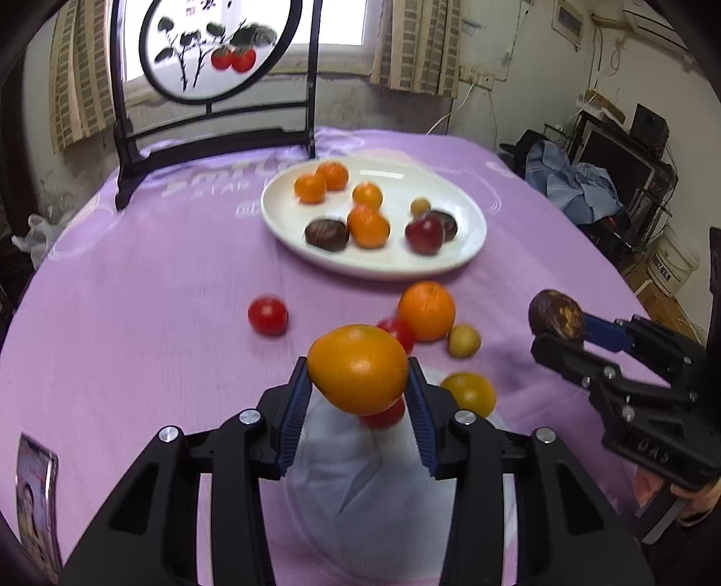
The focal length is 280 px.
(1) need distance the orange fruit seen at x=358, y=368 to the small yellow fruit seen at x=464, y=341
a: 261 millimetres b: 125 millimetres
Solution: b
(2) need distance the white plastic bag seen at x=356, y=478 to the yellow-orange fruit seen at x=471, y=393
a: 38 millimetres b: 58 millimetres c: 87 millimetres d: 130 millimetres
Solution: c
(3) need distance the white plate seen at x=469, y=253 to the spot at pixel x=368, y=189
a: 69 millimetres b: 139 millimetres
Solution: b
(4) need distance the spot at pixel x=172, y=385 to the spot at pixel x=580, y=364
a: 778 millimetres b: 256 millimetres c: 147 millimetres d: 447 millimetres
Solution: b
(5) need distance the spot at pixel x=203, y=266 to the spot at pixel x=371, y=427
a: 120 millimetres b: 213 millimetres
Solution: b
